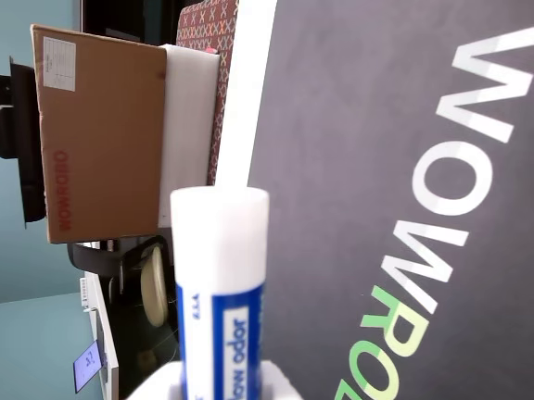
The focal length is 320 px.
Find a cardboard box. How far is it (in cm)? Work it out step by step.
Position in the image: (98, 139)
Endpoints: (98, 36), (114, 237)
Size in pixels = sqrt((114 - 98)^2 + (237 - 36)^2) = 202 px
Real size ≈ 41.1 cm
Depth = focal length * real size / size in pixels = 320 * 41.1 / 202 = 65.1 cm
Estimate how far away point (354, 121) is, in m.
0.23
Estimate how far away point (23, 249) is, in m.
2.82
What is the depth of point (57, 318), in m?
2.91
